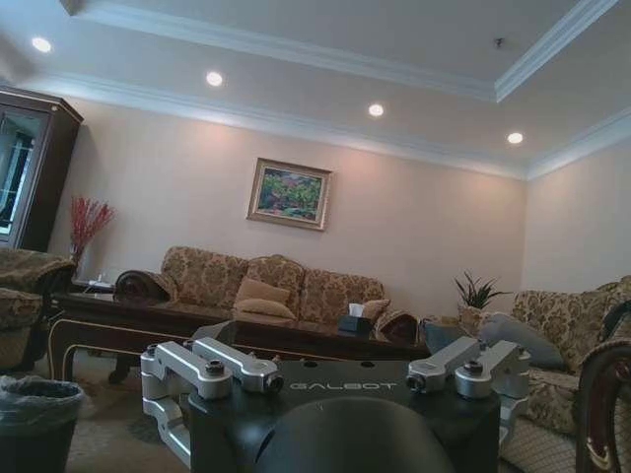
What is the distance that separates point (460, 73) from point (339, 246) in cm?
196.0

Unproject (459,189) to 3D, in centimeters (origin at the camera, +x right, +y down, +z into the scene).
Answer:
(168.6, -55.9, 432.5)

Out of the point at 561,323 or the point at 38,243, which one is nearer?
the point at 561,323

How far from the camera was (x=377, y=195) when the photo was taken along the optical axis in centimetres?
420.7

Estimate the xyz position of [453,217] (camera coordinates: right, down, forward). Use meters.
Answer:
(1.583, -0.244, 4.261)

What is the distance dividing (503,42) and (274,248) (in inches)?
104.38

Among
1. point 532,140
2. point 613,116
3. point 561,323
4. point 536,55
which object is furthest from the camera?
point 532,140

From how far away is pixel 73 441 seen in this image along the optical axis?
142.4cm

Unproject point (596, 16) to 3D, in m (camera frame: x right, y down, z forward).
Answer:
(1.731, -1.347, 2.304)

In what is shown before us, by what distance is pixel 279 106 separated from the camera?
4054 millimetres

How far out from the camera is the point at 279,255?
387.2 cm

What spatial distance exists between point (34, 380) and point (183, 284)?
229.1cm

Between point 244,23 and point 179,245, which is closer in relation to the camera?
point 244,23

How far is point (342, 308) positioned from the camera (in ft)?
11.63

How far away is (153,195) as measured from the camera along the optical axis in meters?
3.95

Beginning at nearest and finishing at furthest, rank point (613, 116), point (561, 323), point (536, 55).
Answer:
point (561, 323) < point (536, 55) < point (613, 116)

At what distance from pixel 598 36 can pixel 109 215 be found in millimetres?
4227

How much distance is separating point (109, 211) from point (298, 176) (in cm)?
193.8

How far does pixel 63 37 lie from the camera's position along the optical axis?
11.149ft

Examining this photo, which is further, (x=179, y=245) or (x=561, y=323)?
(x=179, y=245)

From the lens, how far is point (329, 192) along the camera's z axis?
4.14 metres

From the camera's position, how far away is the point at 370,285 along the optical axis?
3733 millimetres

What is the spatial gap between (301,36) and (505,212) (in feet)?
9.57
